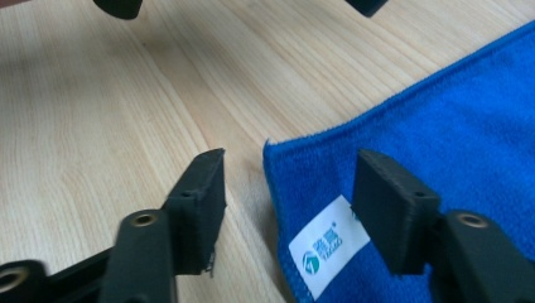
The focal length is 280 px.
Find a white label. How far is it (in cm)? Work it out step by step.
Position in the image: (327, 243)
Edge pixels: (306, 225), (344, 264)
Size in pixels = sqrt((344 - 306)^2 + (264 - 225)^2) = 54 px
Real size: about 2.1 cm
Depth = focal length * real size / size in pixels = 280 * 2.1 / 54 = 10.9 cm
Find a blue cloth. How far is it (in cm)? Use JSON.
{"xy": [452, 128], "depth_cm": 14.0}
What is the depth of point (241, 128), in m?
0.144
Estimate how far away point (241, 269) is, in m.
0.108
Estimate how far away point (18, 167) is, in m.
0.134
